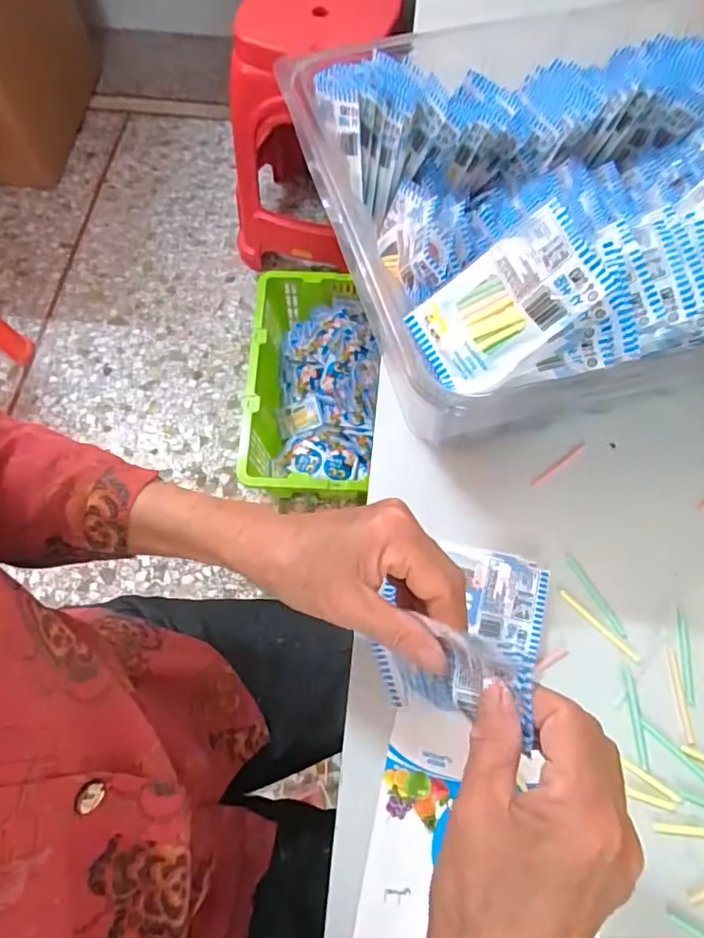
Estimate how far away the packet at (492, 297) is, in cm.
30.6
